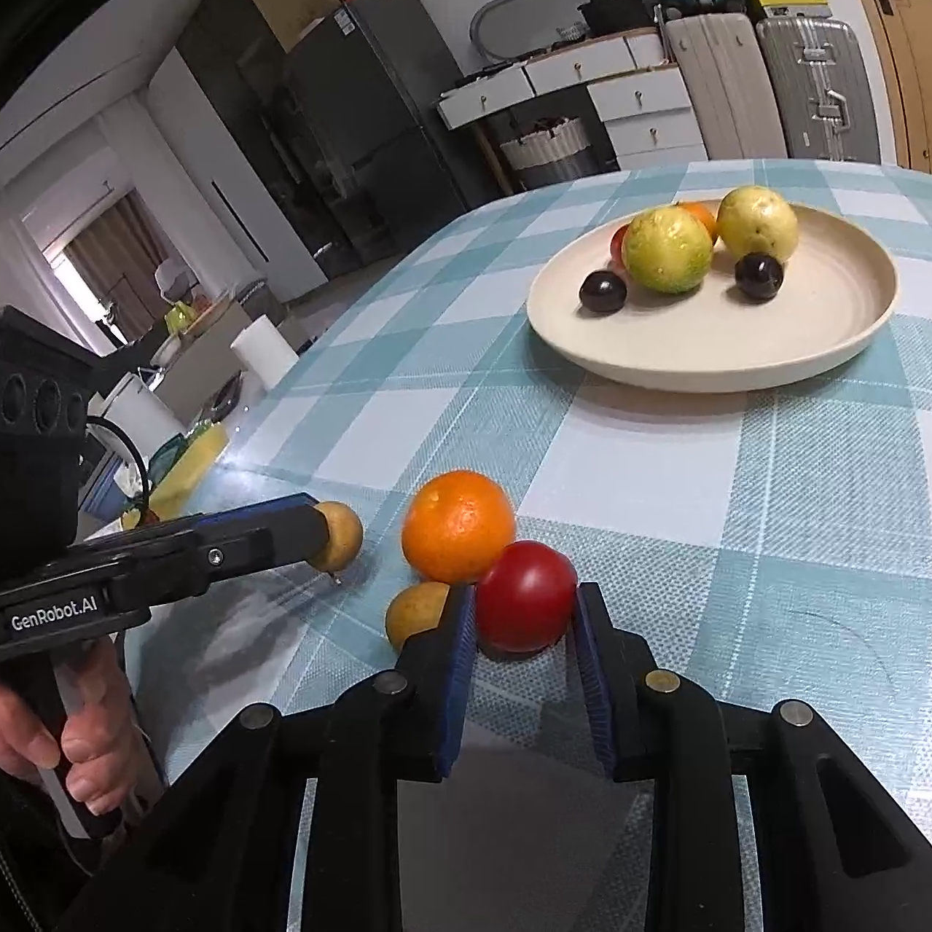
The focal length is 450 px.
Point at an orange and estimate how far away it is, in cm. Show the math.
Position in the image: (459, 522)
Edges: (417, 570), (495, 483)
Apparent size = √((495 − 417)² + (570 − 483)²) = 117 px
Physical size ≈ 3.9 cm
Depth = focal length × physical size ÷ apparent size = 450 × 3.9 ÷ 117 = 15.0 cm
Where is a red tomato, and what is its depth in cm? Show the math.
Position in the image: (528, 588)
Edges: (517, 653), (533, 541)
Apparent size = √((533 − 517)² + (653 − 541)²) = 113 px
Physical size ≈ 3.1 cm
Depth = focal length × physical size ÷ apparent size = 450 × 3.1 ÷ 113 = 12.3 cm
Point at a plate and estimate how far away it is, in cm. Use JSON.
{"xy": [710, 338], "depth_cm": 18.6}
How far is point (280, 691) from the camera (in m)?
0.160
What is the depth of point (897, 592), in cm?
9.4
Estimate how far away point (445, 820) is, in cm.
10.6
